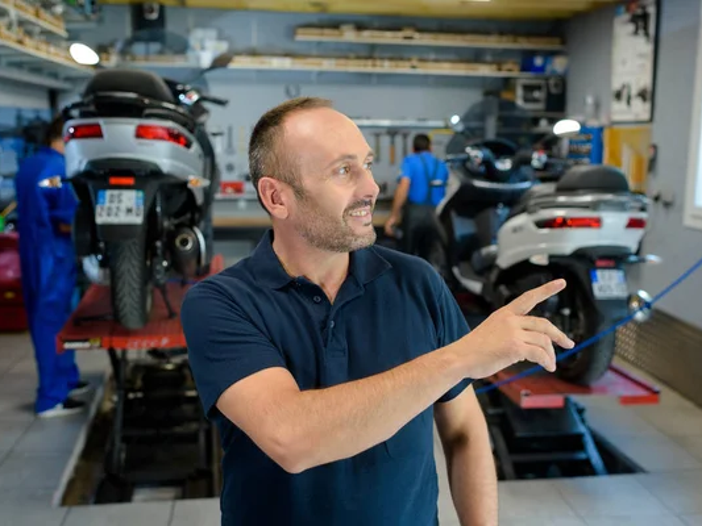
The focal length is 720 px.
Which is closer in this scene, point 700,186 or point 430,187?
point 700,186

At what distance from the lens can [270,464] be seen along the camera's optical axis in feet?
4.25

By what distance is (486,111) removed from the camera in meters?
7.91

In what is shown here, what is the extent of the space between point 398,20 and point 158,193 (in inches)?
211

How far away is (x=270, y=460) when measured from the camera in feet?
4.24

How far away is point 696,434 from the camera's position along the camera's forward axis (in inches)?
155

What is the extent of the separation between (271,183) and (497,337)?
54 cm

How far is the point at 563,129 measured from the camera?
371 cm

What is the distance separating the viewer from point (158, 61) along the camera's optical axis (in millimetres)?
7382

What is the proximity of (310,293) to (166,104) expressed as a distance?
7.72 feet

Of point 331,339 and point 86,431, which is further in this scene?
point 86,431

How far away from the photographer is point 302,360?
1.27 meters

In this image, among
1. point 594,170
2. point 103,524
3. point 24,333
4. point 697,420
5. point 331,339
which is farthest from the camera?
point 24,333

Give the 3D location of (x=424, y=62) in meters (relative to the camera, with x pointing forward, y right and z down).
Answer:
(7.76, 0.79, -2.15)

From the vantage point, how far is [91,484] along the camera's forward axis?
3.50 metres

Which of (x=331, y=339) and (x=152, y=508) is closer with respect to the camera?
(x=331, y=339)

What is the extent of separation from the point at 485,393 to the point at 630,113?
9.23 ft

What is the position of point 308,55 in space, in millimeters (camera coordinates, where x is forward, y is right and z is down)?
(7822, -455, -2240)

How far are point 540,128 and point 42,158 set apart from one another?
17.4 ft

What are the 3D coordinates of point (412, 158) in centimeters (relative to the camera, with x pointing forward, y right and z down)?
(663, 57, -96)

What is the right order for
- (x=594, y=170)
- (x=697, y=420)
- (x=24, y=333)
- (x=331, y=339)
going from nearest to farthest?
(x=331, y=339) → (x=594, y=170) → (x=697, y=420) → (x=24, y=333)

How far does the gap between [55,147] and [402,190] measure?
3294mm

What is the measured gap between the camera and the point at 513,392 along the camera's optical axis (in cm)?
341
